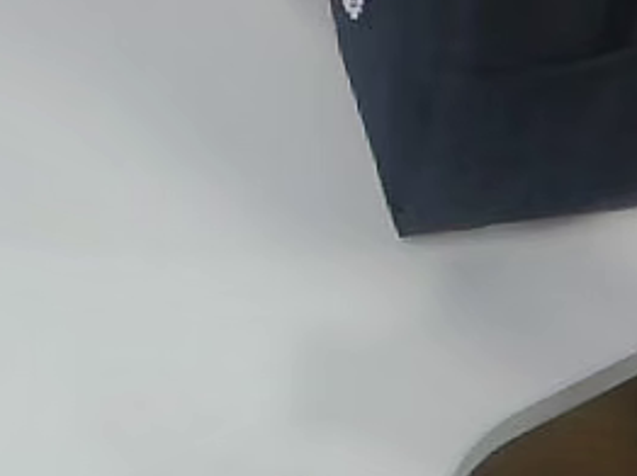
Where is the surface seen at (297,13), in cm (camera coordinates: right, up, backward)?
(-0.8, 9.0, -48.0)

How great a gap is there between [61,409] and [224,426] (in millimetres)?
52

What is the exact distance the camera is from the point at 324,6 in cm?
48.3

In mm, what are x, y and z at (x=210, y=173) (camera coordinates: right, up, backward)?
(-39, 23, -434)

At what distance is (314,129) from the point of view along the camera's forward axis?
443 millimetres

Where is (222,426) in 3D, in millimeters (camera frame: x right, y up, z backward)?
(-30, -58, -372)

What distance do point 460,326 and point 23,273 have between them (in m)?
0.15

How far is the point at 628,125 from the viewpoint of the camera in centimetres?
36.5

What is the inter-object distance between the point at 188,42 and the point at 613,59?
192 mm

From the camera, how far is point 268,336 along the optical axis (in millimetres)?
391

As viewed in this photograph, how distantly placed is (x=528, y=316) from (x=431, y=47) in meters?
0.10

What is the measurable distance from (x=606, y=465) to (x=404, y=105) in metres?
0.83

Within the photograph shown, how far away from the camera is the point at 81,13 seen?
0.49 metres

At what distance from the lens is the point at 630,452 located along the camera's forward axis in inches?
44.14

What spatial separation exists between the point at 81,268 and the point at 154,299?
0.03 meters

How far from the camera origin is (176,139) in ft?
1.46

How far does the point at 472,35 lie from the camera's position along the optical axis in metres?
0.32

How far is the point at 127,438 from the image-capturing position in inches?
14.66
